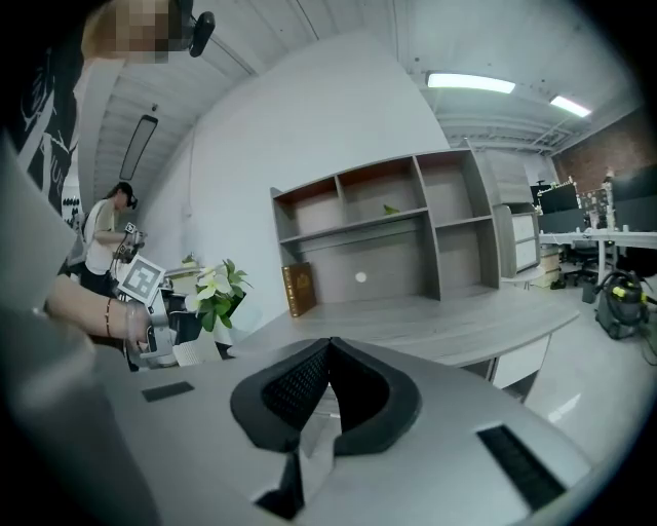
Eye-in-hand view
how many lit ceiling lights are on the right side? two
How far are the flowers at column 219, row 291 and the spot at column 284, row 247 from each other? Approx. 20.4 inches.
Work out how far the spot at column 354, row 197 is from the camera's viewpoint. Approx. 26.6 inches.
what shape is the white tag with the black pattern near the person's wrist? square
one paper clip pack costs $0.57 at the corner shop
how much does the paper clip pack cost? $0.57
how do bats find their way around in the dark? most bats use echolocation, making sounds and listening for the echoes.
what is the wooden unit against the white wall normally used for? it's used for storing or displaying things like books.
